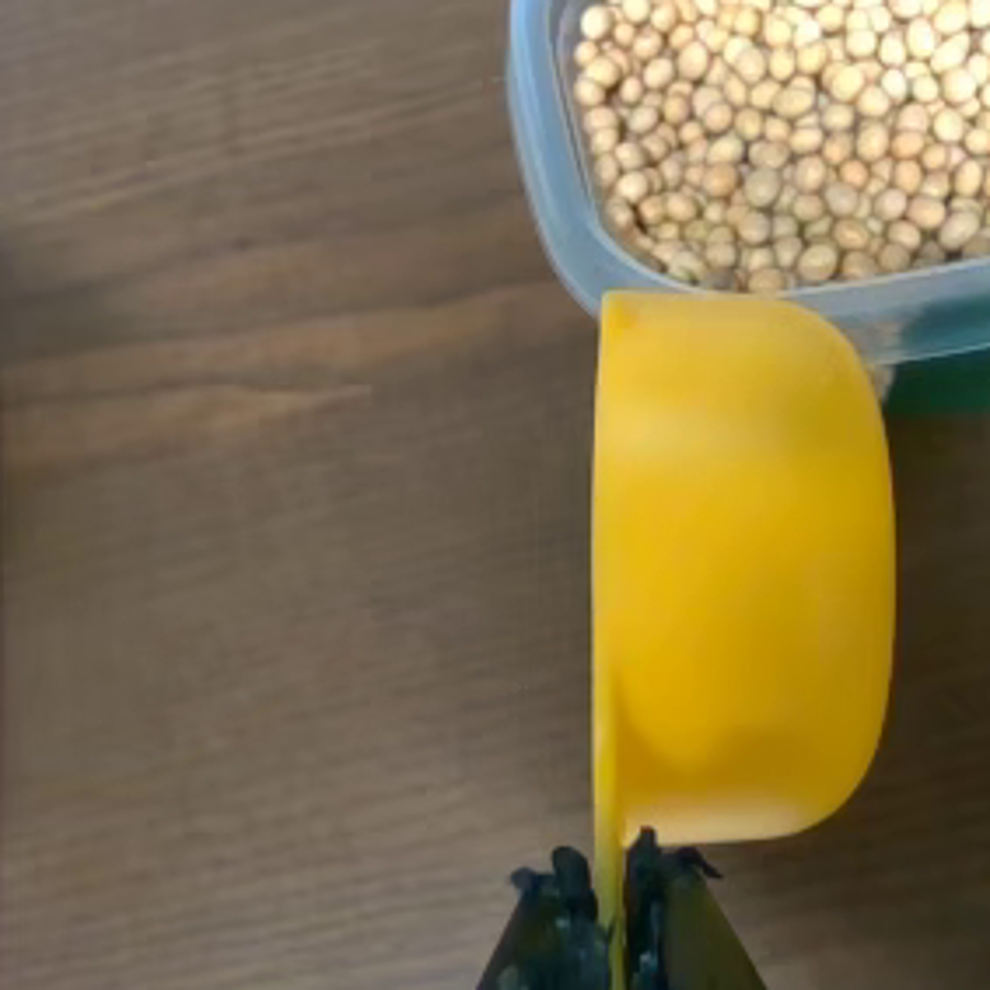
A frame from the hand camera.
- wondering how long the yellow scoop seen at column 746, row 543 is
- 5.6 cm
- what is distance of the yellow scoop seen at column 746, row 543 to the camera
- 10.7 cm
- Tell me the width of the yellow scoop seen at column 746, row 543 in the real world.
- 3.0 cm
